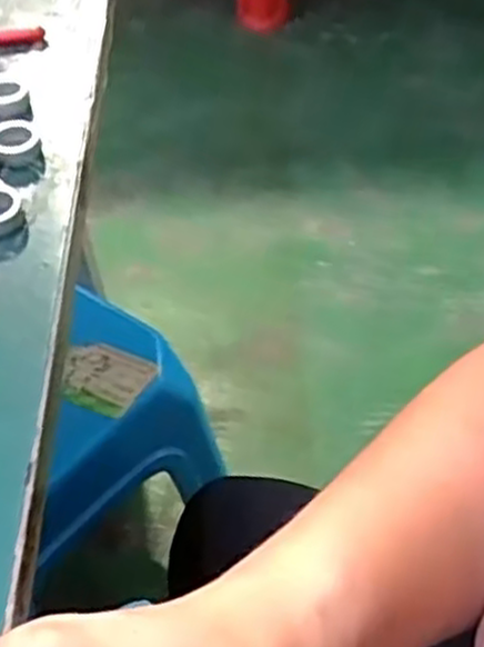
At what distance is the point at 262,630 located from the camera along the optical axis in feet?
0.67

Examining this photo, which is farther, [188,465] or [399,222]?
[399,222]

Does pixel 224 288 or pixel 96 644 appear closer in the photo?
pixel 96 644

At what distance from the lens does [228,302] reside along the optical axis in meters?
1.43

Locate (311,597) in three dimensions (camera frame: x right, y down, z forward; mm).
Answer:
(19, 74, 222)

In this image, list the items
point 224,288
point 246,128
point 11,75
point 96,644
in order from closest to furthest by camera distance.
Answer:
point 96,644, point 11,75, point 224,288, point 246,128

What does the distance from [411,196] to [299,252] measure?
331 mm

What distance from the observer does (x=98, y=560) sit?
1066mm

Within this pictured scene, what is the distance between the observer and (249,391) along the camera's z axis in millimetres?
1288

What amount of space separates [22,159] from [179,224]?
1.02m

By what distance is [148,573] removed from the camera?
1099 millimetres

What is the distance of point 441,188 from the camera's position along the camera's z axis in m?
1.62

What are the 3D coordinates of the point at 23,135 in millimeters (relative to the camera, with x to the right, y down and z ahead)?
(-114, -96, 462)

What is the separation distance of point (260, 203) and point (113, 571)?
70.1cm

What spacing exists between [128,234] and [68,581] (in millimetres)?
648

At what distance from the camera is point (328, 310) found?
135.5 cm

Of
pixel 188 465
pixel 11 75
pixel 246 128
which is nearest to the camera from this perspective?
pixel 11 75

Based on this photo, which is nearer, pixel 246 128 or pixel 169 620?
pixel 169 620

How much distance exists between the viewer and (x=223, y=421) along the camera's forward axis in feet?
4.07

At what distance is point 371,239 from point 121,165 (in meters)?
0.48

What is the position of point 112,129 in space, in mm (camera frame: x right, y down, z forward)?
(-243, -356, 1658)

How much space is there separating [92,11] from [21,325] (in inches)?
10.56

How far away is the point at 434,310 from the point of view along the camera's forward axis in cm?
137.2
